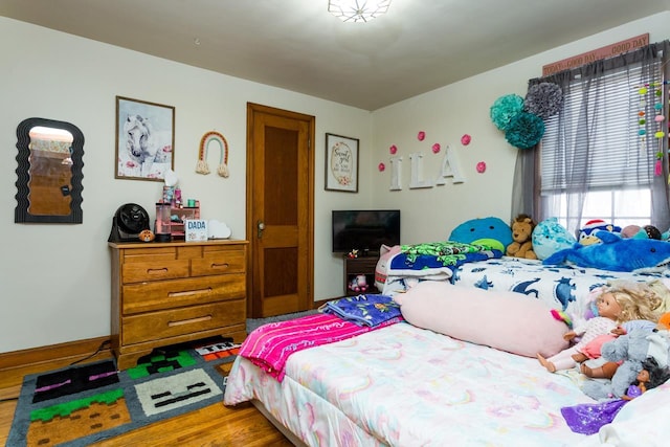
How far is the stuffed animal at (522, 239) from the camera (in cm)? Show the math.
Opposite edges: (521, 213), (521, 258)
Actual span: about 34.8 cm
Apparent span = 258 - 213 = 45 px
Focal length: about 360 px
Distance from the camera = focal length * actual span / apparent span = 360 * 34.8 / 45 = 278.4 cm
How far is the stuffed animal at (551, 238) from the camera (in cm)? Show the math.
Opposite edges: (534, 252), (573, 234)
Actual span: about 29.8 cm
Apparent span = sqrt((573 - 534)^2 + (252 - 234)^2) = 43 px
Distance from the camera = focal length * actual span / apparent span = 360 * 29.8 / 43 = 249.5 cm
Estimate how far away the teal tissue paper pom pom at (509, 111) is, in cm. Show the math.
Opposite edges: (521, 96), (493, 124)
Actual span: about 31.2 cm
Apparent span = sqrt((521 - 493)^2 + (124 - 96)^2) = 40 px
Distance from the camera = focal length * actual span / apparent span = 360 * 31.2 / 40 = 280.8 cm
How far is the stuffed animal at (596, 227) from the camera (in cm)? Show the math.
Opposite edges: (579, 243), (619, 226)
Actual span: about 29.0 cm
Apparent span = sqrt((619 - 579)^2 + (243 - 226)^2) = 43 px
Distance from the camera = focal length * actual span / apparent span = 360 * 29.0 / 43 = 242.8 cm
